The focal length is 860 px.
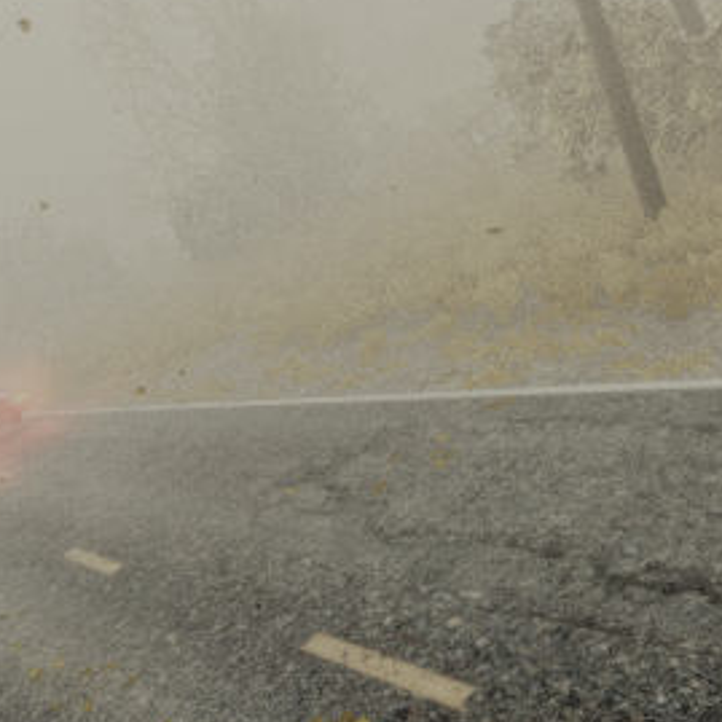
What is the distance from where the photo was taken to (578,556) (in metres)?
5.86

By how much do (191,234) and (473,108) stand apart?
999 cm

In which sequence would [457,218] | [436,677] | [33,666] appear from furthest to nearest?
[457,218] → [33,666] → [436,677]

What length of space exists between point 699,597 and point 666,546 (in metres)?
0.55

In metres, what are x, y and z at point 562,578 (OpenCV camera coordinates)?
(1.20, 1.36, 5.72)

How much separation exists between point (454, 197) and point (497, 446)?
1306cm

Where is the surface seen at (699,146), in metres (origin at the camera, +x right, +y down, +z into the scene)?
(4.93, -3.26, 13.98)

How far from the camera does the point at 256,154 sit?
28.1 metres

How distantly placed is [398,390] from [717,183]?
5.42 m

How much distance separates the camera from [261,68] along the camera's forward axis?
88.1ft

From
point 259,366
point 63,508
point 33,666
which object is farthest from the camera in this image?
point 259,366

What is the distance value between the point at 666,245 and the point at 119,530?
7262 mm

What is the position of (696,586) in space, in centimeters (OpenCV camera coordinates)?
(180, 124, 518)

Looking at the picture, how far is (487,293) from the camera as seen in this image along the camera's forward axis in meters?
11.4

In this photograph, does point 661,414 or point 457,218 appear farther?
point 457,218

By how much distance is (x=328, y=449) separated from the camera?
375 inches

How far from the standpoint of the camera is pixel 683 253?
10.8 meters

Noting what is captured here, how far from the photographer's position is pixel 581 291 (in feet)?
33.8

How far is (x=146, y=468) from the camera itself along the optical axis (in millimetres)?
11821

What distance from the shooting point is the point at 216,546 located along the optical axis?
837 cm

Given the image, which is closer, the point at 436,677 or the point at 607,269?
the point at 436,677
